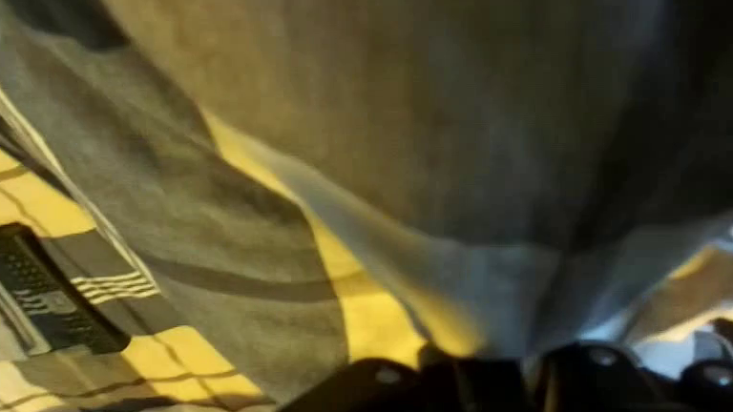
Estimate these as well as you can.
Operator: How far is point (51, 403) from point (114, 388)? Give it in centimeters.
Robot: My estimate is 11.3cm.
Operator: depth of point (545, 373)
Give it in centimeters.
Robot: Around 13.1cm.
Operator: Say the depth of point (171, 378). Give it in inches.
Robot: I'd estimate 33.0in.
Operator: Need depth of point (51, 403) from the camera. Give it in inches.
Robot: Point (51, 403) sits about 36.3in away.
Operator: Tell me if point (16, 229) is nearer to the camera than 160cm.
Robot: yes
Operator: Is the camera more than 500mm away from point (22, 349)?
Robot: yes
